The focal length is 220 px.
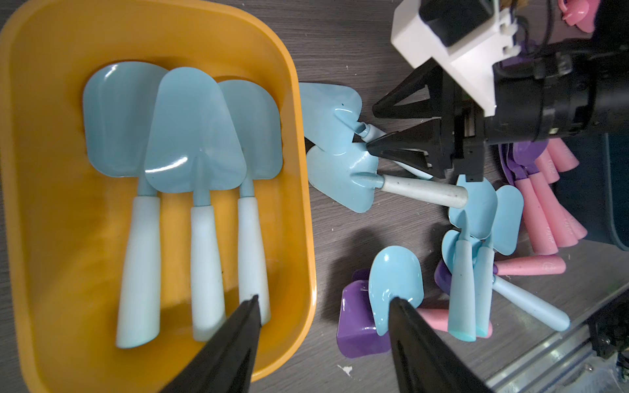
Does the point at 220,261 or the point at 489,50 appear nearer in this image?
the point at 489,50

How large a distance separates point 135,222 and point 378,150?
215mm

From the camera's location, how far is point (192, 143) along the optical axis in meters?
0.165

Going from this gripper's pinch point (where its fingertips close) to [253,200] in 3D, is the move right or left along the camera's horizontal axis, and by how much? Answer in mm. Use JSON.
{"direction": "left", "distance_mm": 58}

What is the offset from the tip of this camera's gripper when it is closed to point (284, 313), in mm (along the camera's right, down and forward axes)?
(-29, 47, 87)

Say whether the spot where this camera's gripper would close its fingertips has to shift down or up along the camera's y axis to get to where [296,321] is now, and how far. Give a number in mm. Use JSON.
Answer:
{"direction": "down", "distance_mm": 44}

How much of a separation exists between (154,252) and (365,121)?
0.232m

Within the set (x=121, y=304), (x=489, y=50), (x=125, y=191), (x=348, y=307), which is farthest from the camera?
(x=348, y=307)

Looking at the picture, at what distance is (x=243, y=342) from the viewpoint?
83mm

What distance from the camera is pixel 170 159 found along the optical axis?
6.30 inches

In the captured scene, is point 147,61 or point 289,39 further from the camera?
point 289,39

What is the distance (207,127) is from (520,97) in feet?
0.751

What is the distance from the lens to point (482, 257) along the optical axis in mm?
278

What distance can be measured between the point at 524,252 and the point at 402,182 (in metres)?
0.255

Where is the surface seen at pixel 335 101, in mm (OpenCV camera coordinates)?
(15, -81, 217)

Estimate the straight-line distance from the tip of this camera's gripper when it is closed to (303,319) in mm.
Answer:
78

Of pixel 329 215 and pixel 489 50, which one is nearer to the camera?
pixel 489 50

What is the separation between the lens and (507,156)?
1.020ft

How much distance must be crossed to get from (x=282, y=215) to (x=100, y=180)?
0.467ft

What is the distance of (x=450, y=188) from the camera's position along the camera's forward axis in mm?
251

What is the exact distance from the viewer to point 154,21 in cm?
14.5

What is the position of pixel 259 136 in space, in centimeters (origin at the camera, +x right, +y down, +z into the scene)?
(-5.4, -4.4, 19.6)

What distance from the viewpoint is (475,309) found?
0.792 ft

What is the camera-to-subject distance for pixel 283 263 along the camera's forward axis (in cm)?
21.1

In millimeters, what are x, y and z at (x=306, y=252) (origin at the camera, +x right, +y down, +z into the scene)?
(-10, 43, 163)

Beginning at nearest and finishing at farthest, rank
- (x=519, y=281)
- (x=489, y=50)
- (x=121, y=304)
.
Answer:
1. (x=489, y=50)
2. (x=121, y=304)
3. (x=519, y=281)

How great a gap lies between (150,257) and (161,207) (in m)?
0.041
